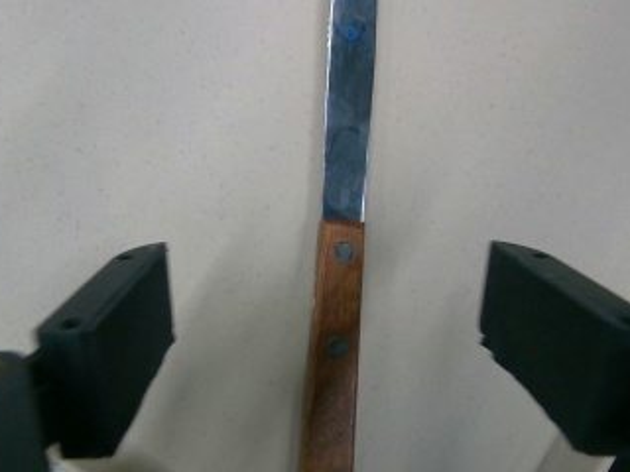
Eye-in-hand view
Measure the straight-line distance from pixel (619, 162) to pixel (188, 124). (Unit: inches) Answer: around 6 inches
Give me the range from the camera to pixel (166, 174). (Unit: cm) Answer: around 13 centimeters
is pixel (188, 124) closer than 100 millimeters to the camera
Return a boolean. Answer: false
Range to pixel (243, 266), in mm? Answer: around 135 millimeters
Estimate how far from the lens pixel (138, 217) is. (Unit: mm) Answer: around 131 millimeters
